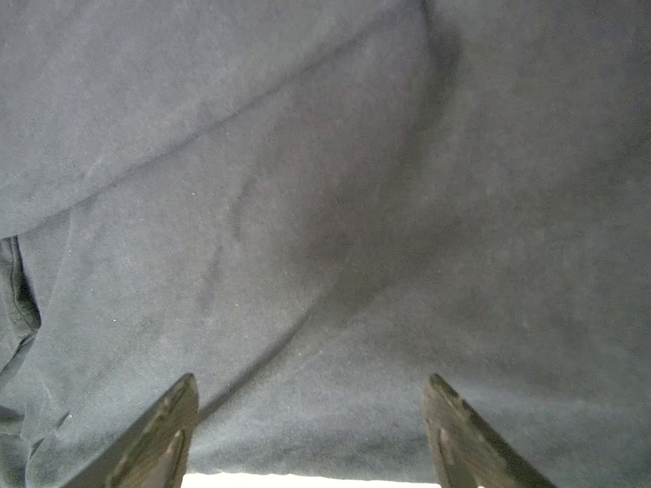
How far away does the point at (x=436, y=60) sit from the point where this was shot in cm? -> 10.9 cm
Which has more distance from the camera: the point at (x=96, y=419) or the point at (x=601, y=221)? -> the point at (x=96, y=419)
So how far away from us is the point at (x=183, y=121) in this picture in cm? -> 14.5 cm
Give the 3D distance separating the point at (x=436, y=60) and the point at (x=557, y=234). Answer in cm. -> 7.7 cm
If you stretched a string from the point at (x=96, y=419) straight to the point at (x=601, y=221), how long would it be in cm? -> 32.6 cm
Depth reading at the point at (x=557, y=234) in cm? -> 10.6 cm
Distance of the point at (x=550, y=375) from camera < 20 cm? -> yes
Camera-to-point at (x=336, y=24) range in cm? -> 11.7 cm
